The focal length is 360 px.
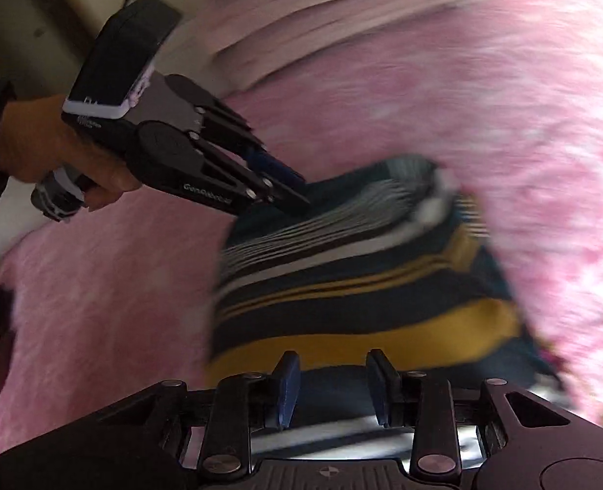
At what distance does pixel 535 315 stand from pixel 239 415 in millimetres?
201

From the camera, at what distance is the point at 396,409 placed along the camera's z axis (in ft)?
0.284

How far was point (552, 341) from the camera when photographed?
6.92 inches

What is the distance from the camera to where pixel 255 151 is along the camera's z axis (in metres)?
0.253

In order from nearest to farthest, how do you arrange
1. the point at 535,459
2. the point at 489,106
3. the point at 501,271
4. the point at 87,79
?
the point at 535,459
the point at 87,79
the point at 501,271
the point at 489,106

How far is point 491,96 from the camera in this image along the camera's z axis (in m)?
0.325

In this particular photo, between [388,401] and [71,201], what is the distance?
229mm

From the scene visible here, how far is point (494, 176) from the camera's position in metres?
0.266

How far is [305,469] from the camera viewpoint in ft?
0.174

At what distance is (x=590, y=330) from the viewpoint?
167mm

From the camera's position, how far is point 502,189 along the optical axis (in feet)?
0.839

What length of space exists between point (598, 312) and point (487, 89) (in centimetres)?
27.0

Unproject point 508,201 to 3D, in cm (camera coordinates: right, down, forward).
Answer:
(16.1, -3.6, 24.7)

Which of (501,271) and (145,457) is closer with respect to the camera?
(145,457)

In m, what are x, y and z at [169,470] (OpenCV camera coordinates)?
(-0.023, 0.038, 0.050)

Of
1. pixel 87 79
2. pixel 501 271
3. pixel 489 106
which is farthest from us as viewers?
pixel 489 106

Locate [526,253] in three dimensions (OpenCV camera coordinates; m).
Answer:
(0.156, 0.004, 0.217)

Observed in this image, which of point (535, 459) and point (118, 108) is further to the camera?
point (118, 108)

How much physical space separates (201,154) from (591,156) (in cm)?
31.7

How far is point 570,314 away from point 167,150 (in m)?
0.262

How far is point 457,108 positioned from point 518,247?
18.2 cm

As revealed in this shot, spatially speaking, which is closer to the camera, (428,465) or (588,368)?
(428,465)

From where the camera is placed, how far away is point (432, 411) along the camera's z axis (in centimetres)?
7.0
